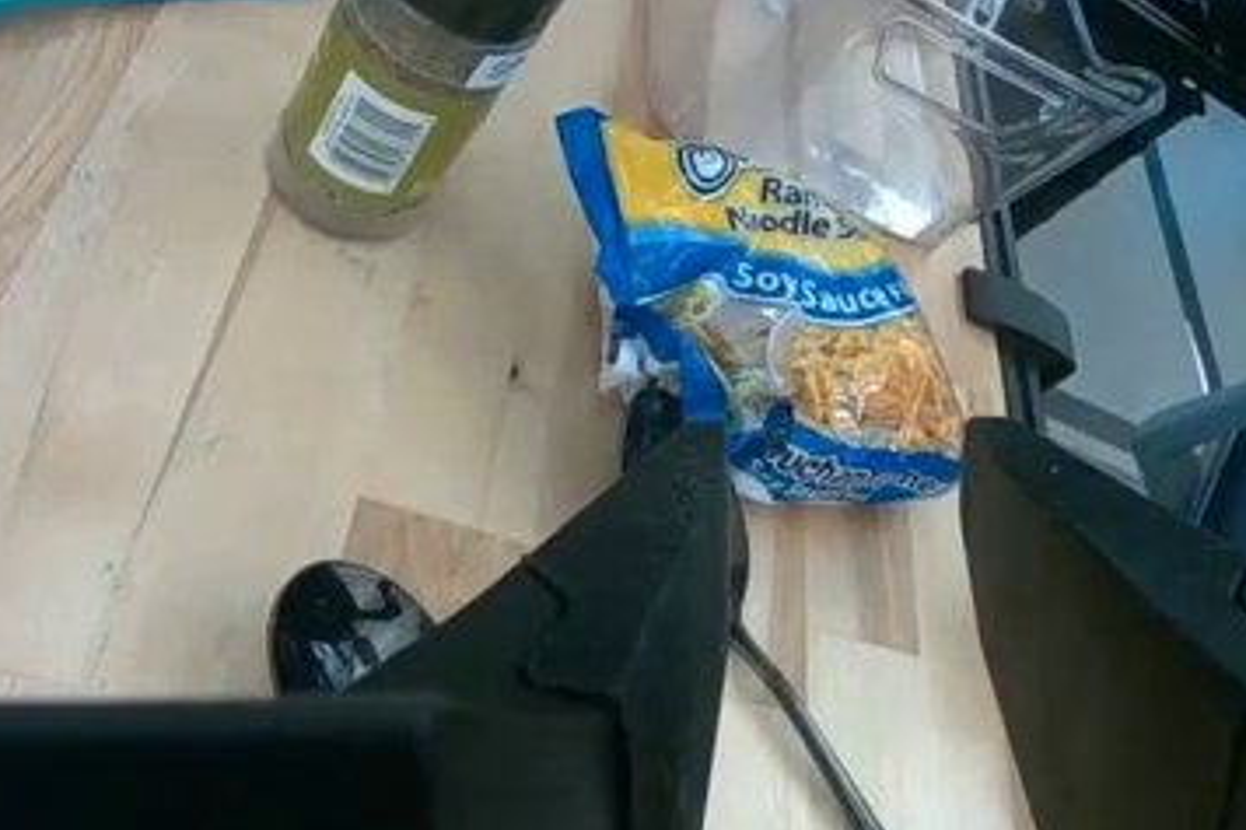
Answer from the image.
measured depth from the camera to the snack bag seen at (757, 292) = 33 cm
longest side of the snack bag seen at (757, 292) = 16 cm
